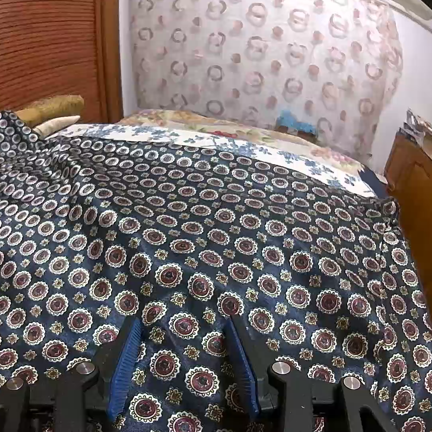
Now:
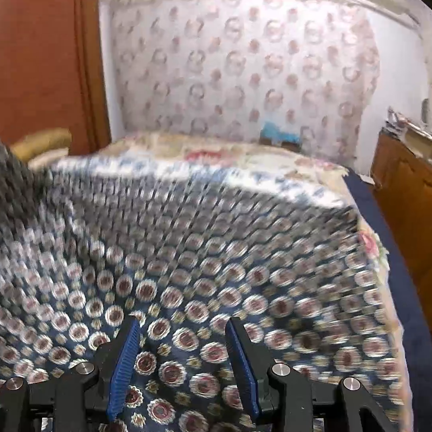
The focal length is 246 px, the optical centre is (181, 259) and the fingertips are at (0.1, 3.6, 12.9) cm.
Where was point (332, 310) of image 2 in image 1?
[382, 309]
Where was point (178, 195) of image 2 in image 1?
[204, 164]
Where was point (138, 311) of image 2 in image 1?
[158, 299]
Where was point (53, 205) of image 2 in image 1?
[58, 166]
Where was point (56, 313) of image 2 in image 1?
[52, 293]
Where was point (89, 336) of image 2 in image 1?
[92, 326]
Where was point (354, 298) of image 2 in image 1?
[402, 298]
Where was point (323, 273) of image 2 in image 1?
[370, 267]
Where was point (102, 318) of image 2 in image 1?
[111, 304]
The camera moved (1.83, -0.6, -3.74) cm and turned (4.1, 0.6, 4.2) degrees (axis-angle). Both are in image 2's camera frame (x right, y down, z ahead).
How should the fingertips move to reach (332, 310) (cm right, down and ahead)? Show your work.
Same point in image 1: (382, 309)
Lens distortion: too large to triangulate
Depth ~ 14.8 cm
Right of the camera ~ 10.7 cm
Down from the camera ~ 3.6 cm
Offset = (right, down, depth) - fingertips = (10.7, 3.6, 14.8) - (0.1, 3.6, 12.9) = (10.6, 0.0, 1.9) cm
If I closed now, would that point be between the fingertips? no
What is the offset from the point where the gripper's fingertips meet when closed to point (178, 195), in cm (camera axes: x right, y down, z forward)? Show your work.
Same point in image 1: (204, 164)
Lens distortion: small
With the camera's turn undone = (204, 164) rotated by (-4.1, -0.6, -4.2) degrees = (195, 182)
Shift in x = 195 - 178 = 17 px
Pixels from centre = 195 - 181 = 14 px
Depth = (focal length * move right - pixels from centre * move ahead) / shift = (246 * 1.83 - 14 * (-3.74)) / 17 = (450.18 - (-52.36)) / 17 = 502.54 / 17 = 29.6 cm
Right of the camera = (x - centre x) * depth / focal length = (178 - 181) * 29.6 / 246 = -0.4 cm
Down from the camera = (y - centre y) * depth / focal length = (195 - 259) * 29.6 / 246 = -7.7 cm
Offset = (right, down, depth) - fingertips = (-0.4, -7.7, 29.6) - (0.1, 3.6, 12.9) = (-0.5, -11.3, 16.7) cm
If I closed now, would that point be between the fingertips? no
